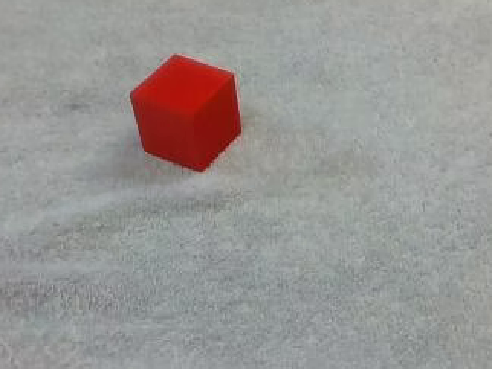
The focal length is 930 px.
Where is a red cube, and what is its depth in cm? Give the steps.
Position in the image: (184, 110)
Endpoints: (132, 93), (240, 131)
Apparent size = √((240 − 132)² + (131 − 93)²) = 114 px
Real size ≈ 6.1 cm
Depth = focal length × real size / apparent size = 930 × 6.1 / 114 = 49.8 cm
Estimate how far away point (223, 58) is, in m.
0.559
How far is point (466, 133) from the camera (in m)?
0.497
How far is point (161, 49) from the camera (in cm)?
56.9
